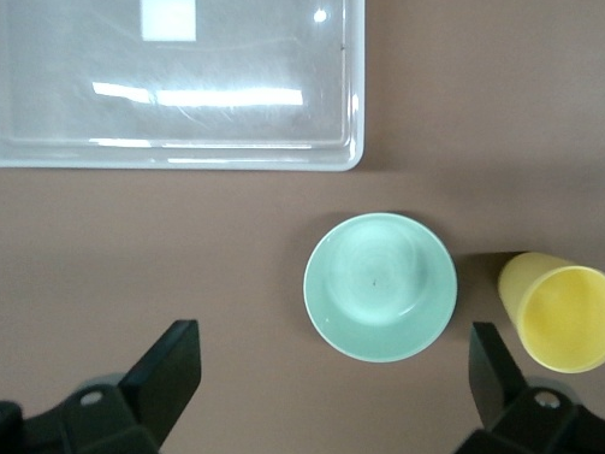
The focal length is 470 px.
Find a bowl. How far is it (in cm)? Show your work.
Position in the image: (379, 277)
Opposite edges: (303, 287), (456, 287)
Size in pixels = 456 − 303 = 153 px
Actual size ≈ 11.9 cm
Depth = focal length × actual size ÷ size in pixels = 470 × 11.9 ÷ 153 = 36.6 cm
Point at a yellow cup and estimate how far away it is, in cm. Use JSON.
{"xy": [567, 307], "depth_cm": 37.9}
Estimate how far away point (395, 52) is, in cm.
38.8
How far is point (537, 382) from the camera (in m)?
0.405
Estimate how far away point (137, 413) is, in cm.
11.2
